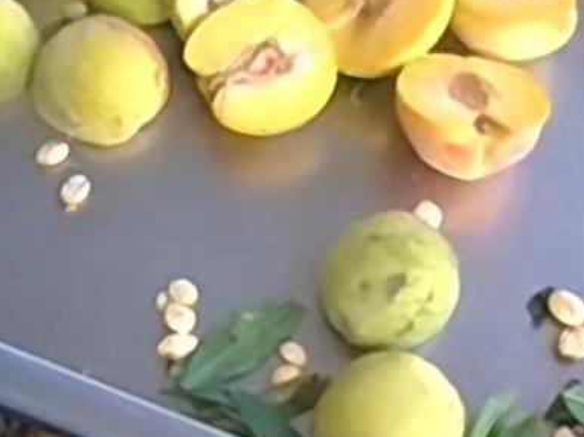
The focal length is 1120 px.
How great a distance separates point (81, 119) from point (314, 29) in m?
0.115

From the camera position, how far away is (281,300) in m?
0.490

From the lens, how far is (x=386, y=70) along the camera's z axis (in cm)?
52.3

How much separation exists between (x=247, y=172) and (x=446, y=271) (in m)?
0.117

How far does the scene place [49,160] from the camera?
512 mm

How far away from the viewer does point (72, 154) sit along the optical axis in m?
0.516

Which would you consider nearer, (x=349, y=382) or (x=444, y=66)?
(x=349, y=382)

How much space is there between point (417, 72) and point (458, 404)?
15.8cm

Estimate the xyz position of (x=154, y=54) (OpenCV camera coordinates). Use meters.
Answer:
(-0.064, -0.076, 0.519)

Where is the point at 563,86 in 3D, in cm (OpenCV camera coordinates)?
(13.4, -6.6, 56.7)

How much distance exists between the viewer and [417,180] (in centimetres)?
53.2

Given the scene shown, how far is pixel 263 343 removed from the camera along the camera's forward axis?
478mm

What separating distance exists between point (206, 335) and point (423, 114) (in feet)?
0.444

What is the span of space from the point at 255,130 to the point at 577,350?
0.171m

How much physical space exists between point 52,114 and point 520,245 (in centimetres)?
22.3

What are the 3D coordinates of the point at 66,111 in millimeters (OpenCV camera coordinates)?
(-103, -49, 511)

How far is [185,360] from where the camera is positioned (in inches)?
18.53

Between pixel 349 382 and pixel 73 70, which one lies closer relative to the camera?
pixel 349 382

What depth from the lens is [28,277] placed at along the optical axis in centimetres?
49.3

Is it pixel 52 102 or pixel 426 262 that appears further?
pixel 52 102

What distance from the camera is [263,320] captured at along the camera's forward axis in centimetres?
48.3
